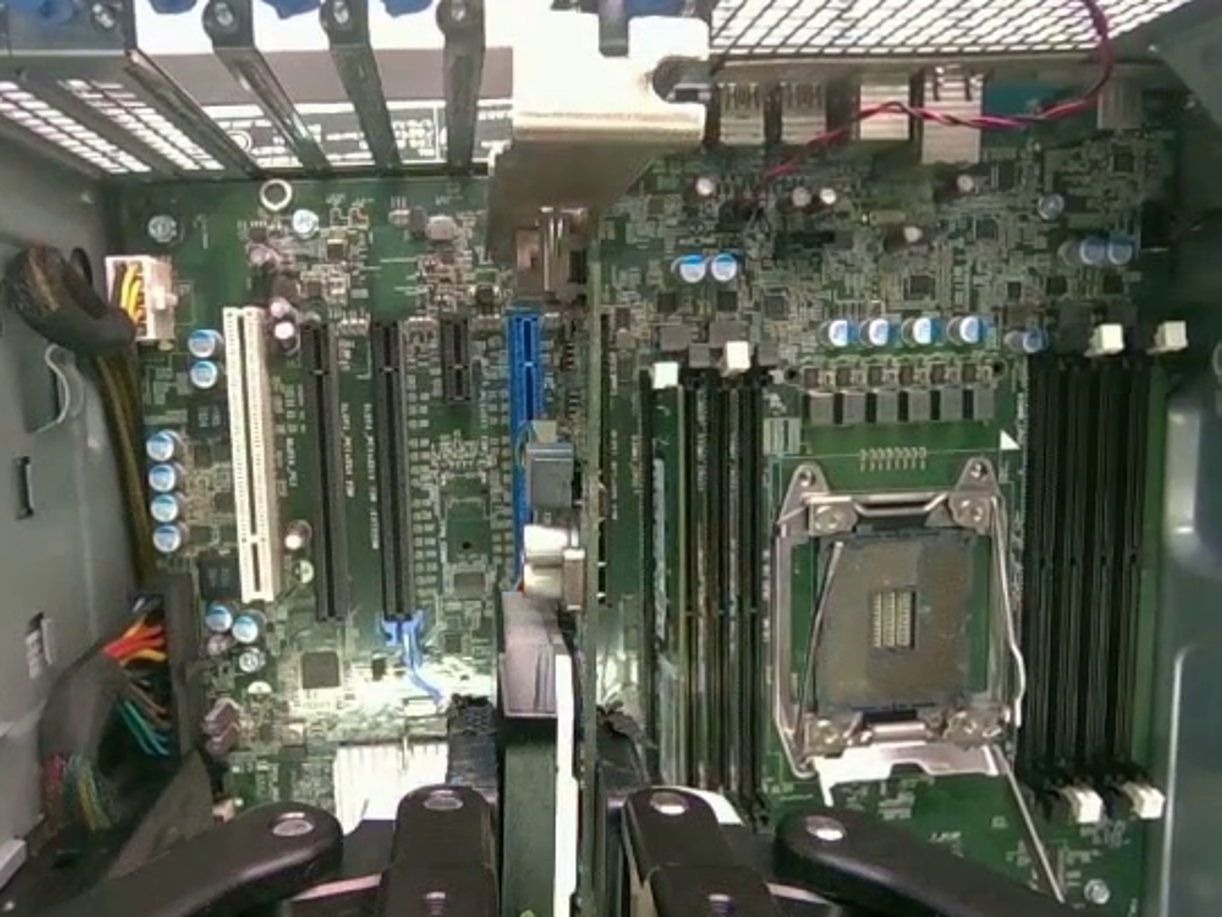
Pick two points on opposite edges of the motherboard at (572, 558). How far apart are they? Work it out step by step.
Real size ≈ 30.6 cm
Edge pixels: (197, 581), (1158, 523)
Size in pixels = sqrt((1158 - 197)^2 + (581 - 523)^2) = 963 px
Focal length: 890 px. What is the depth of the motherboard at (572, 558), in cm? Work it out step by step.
Depth = focal length * real size / size in pixels = 890 * 30.6 / 963 = 28.3 cm
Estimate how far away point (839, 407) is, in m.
0.271
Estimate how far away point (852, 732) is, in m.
0.284
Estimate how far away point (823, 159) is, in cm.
26.6
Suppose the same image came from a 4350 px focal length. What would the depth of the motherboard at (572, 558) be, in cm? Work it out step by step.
Depth = focal length * real size / size in pixels = 4350 * 30.6 / 963 = 138.2 cm
